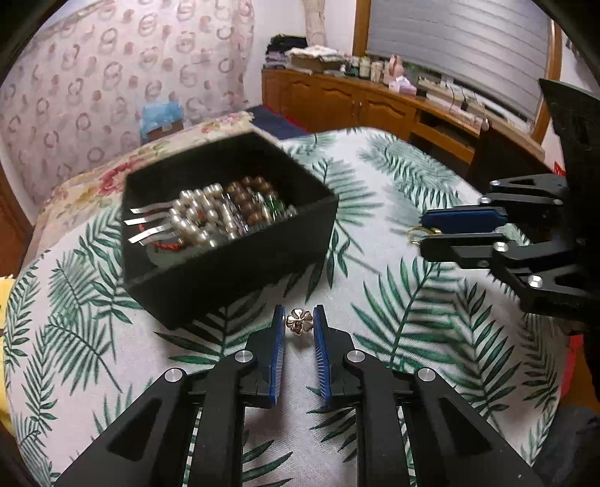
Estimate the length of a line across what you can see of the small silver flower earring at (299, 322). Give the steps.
True span ≈ 1.6 cm
Endpoints: (299, 308), (299, 335)
Span in pixels = 335 - 308 = 27 px
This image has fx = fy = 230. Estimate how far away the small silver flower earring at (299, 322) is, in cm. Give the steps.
Depth = focal length × true span / span in pixels = 230 × 1.6 / 27 = 13.6 cm
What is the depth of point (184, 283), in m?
0.11
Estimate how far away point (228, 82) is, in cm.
150.8
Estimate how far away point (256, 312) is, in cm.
14.4
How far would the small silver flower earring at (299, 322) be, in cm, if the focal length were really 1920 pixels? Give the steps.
Depth = focal length × true span / span in pixels = 1920 × 1.6 / 27 = 113.8 cm
